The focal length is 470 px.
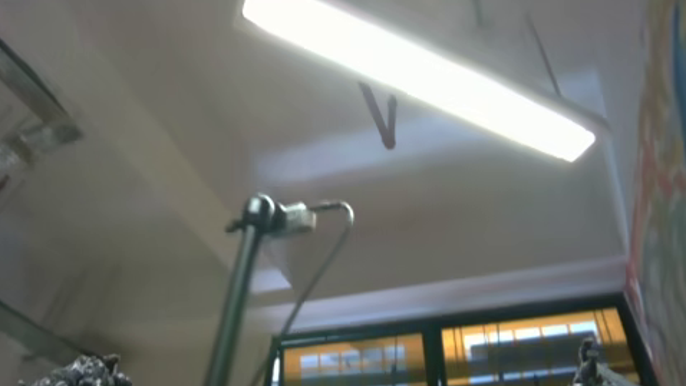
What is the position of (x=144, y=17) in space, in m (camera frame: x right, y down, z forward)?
(-0.891, -0.785, 2.122)

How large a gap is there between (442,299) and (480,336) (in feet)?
1.33

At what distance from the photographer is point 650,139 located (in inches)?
72.95

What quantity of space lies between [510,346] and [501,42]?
2.03 meters

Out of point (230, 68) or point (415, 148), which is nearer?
point (230, 68)

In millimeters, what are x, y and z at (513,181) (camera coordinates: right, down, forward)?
(1000, -66, 2729)

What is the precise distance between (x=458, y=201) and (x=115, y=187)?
2.34 metres

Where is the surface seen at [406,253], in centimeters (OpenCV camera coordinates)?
(43.5, 41.0, 314.2)

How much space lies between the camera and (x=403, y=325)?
3.49m

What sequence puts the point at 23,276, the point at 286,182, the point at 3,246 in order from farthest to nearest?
1. the point at 23,276
2. the point at 3,246
3. the point at 286,182

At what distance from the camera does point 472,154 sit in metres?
2.61

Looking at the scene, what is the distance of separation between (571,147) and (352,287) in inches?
76.30

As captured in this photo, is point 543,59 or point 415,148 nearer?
point 543,59

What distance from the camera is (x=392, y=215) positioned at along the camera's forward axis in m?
3.06

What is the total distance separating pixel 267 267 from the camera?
10.881 feet

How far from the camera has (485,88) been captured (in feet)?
4.83

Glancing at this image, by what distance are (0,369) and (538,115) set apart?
14.239ft

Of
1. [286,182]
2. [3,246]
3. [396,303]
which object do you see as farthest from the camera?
[3,246]

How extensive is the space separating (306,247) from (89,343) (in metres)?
2.08

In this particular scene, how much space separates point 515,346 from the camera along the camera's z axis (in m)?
3.06

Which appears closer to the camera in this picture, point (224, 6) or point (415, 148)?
point (224, 6)

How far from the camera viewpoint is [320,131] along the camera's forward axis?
257.4 centimetres

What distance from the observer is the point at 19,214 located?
354.9cm
